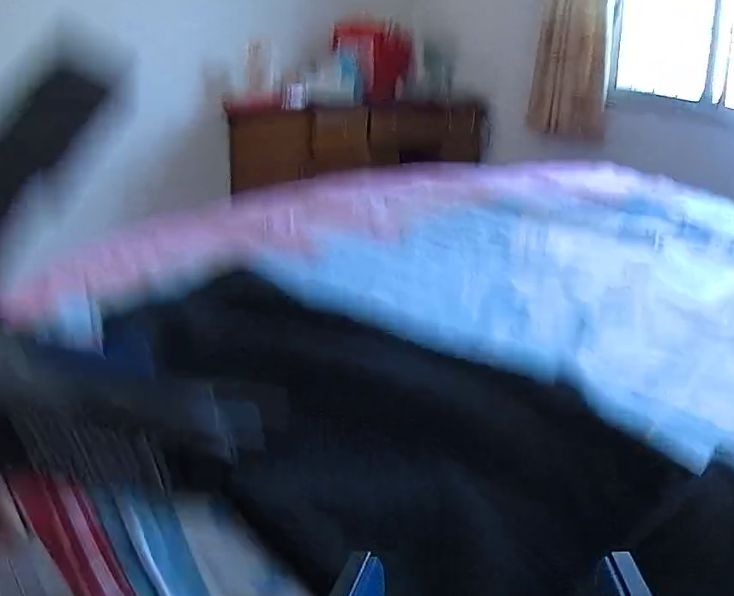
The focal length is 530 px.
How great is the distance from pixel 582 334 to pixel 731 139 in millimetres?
2110

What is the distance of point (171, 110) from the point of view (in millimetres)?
2056

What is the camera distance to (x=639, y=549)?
134 mm

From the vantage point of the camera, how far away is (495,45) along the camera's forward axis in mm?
2523

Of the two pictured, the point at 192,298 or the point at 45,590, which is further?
the point at 192,298

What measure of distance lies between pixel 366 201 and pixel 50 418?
23.77 inches

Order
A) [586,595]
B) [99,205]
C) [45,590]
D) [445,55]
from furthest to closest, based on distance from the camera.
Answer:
[445,55] → [99,205] → [45,590] → [586,595]

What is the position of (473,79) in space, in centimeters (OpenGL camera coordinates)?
(50.2, 120.6, -265.7)

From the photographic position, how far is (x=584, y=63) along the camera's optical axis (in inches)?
83.64

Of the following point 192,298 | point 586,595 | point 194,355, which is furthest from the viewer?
point 192,298

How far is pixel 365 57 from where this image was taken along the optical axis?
239.7cm

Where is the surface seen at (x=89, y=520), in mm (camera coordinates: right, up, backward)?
(-126, -85, -192)

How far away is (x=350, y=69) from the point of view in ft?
7.706

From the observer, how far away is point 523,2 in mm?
2353

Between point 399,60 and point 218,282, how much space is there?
251.4cm

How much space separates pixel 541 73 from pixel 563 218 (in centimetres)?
194.4

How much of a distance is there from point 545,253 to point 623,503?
40.4 cm

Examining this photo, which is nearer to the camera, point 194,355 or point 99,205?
point 194,355

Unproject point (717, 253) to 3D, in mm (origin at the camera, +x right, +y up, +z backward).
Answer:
(462, 85, -604)

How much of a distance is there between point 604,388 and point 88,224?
84.11 inches

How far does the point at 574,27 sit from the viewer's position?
2.095 meters

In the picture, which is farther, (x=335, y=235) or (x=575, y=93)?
(x=575, y=93)

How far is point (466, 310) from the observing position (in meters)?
0.389
